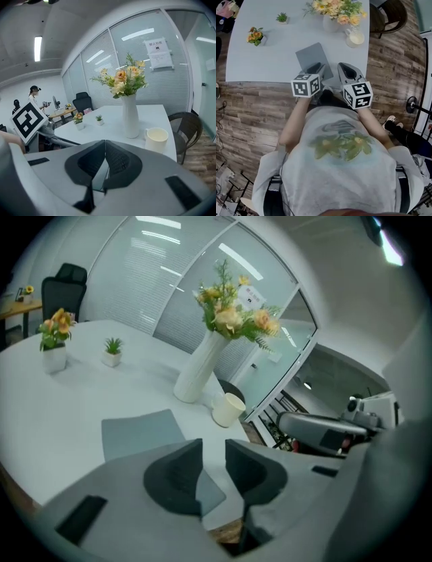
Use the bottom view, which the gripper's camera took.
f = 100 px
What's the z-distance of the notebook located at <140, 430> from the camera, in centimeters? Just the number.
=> 16.7
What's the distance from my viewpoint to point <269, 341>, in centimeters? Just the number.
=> 198.1
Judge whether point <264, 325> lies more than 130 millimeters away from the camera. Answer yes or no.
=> Yes.
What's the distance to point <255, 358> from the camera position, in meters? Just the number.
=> 2.206
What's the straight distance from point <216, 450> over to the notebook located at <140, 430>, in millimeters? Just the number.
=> 186
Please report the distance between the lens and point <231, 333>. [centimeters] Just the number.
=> 21.5
